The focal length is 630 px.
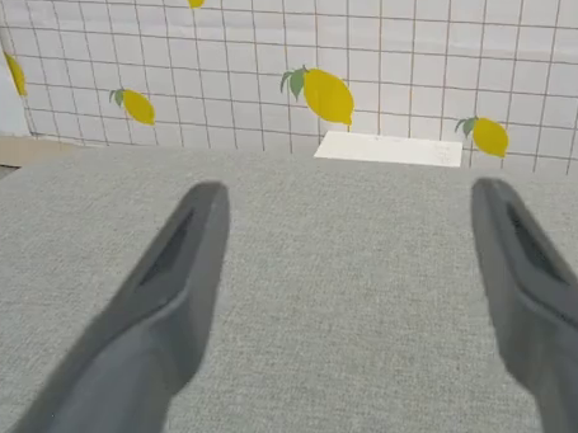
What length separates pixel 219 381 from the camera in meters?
0.290

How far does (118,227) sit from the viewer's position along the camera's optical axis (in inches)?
16.31

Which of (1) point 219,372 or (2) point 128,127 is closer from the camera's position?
(1) point 219,372

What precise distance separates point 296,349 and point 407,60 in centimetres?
72.4

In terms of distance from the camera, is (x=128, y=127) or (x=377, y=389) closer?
(x=377, y=389)

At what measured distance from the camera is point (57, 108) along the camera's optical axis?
3.853ft

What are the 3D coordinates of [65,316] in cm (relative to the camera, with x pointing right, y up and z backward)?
(-11.8, -5.2, -34.3)

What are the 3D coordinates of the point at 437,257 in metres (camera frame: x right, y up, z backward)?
(0.084, -0.022, -0.355)

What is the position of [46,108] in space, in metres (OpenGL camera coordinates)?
(-0.455, 0.205, -1.181)

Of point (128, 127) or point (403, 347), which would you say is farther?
point (128, 127)

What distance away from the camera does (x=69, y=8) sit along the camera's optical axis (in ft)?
3.439

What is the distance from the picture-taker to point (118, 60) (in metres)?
1.076

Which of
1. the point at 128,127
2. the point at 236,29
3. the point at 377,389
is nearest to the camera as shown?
the point at 377,389

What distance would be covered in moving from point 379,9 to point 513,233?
0.868 m

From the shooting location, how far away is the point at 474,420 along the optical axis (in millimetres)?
260

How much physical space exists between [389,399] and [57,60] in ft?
3.346

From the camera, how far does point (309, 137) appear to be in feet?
3.474

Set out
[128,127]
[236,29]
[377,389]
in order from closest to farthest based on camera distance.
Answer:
[377,389] < [236,29] < [128,127]

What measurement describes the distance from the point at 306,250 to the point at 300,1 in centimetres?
65.9

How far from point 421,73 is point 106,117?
22.85 inches

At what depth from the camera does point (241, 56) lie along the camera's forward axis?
1009mm

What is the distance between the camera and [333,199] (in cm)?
42.3

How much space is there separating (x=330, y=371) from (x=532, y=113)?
764 millimetres
